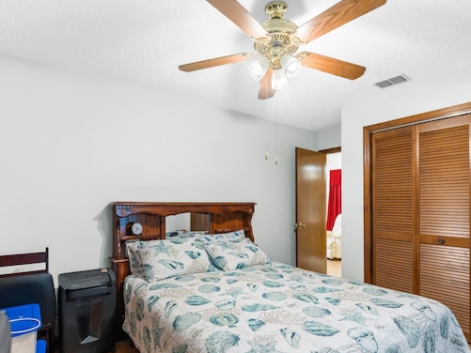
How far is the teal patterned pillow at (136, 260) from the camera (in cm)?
268.6
